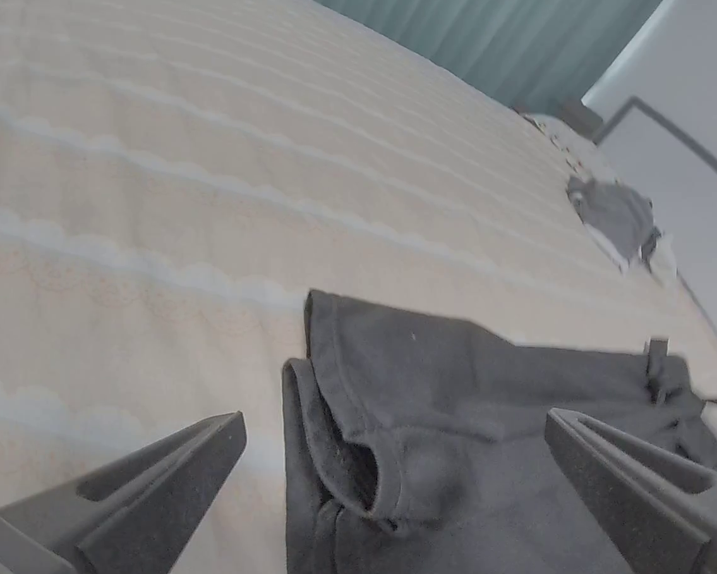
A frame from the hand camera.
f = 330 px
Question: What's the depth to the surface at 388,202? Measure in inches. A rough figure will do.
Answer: 11 in

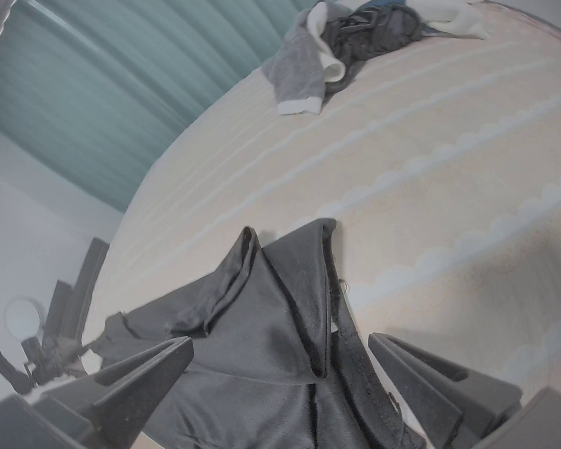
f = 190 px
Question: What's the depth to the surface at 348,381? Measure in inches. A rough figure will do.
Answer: 3 in

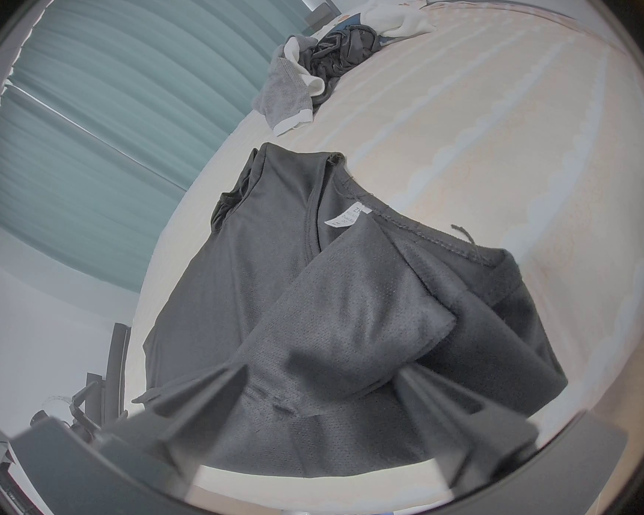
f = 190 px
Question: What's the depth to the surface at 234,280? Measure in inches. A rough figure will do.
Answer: 8 in

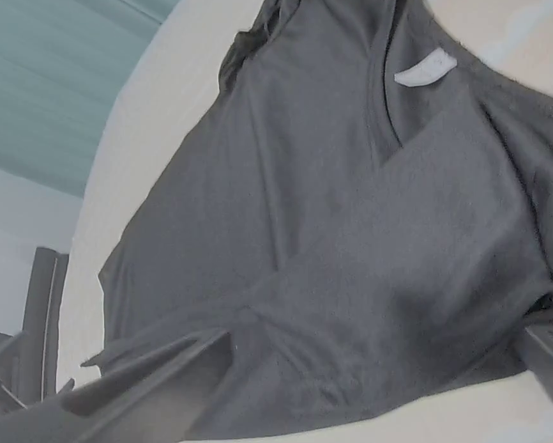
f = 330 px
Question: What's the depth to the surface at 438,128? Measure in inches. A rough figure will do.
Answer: 5 in

